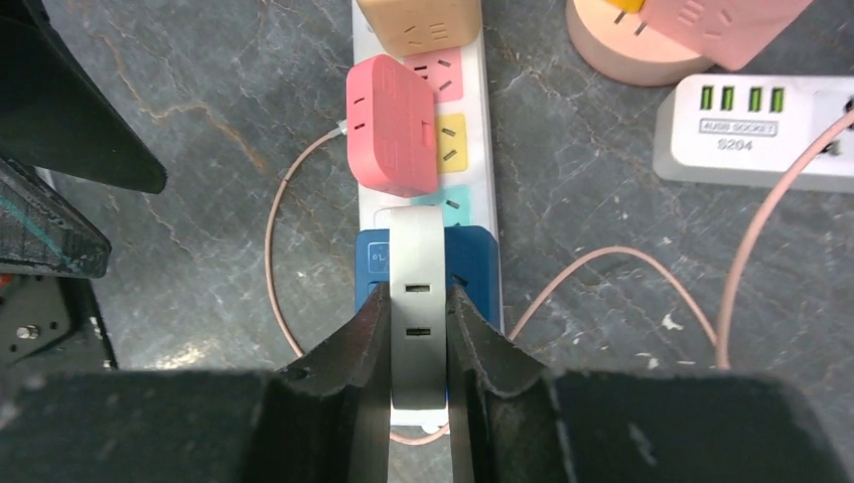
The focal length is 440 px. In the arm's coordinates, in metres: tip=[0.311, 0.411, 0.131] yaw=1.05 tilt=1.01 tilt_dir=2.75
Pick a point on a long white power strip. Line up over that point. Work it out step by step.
Long white power strip: at (739, 123)
Going straight down, the gripper lands at: (420, 291)
Offset right in the image ≈ 0.144 m
Offset up in the image ≈ 0.084 m
Image right, in the arm's axes = (cos(yaw), sin(yaw)) = (cos(1.05), sin(1.05)) = (0.498, 0.867)
Image up, in the arm's axes = (-sin(yaw), cos(yaw)) = (-0.867, 0.498)
Move = offset right · image right + offset up · image up = 0.144 · (0.498, 0.867) + 0.084 · (-0.867, 0.498) = (-0.001, 0.167) m
Target = tip + move = (0.311, 0.411) + (-0.001, 0.167) = (0.310, 0.578) m
Length of the move = √((-0.001)² + 0.167²) = 0.167 m
Already lined up (within 0.02 m)? 0.167 ≥ 0.02, so no
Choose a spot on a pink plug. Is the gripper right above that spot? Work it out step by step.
Pink plug: at (390, 95)
Going straight down, the gripper lands at: (420, 291)
Offset right in the image ≈ -0.025 m
Offset up in the image ≈ 0.093 m
Image right, in the arm's axes = (cos(yaw), sin(yaw)) = (cos(1.05), sin(1.05)) = (0.498, 0.867)
Image up, in the arm's axes = (-sin(yaw), cos(yaw)) = (-0.867, 0.498)
Move = offset right · image right + offset up · image up = -0.025 · (0.498, 0.867) + 0.093 · (-0.867, 0.498) = (-0.093, 0.025) m
Target = tip + move = (0.311, 0.411) + (-0.093, 0.025) = (0.218, 0.436) m
Length of the move = √((-0.093)² + 0.025²) = 0.096 m
Lined up (within 0.02 m)? 0.096 ≥ 0.02, so no
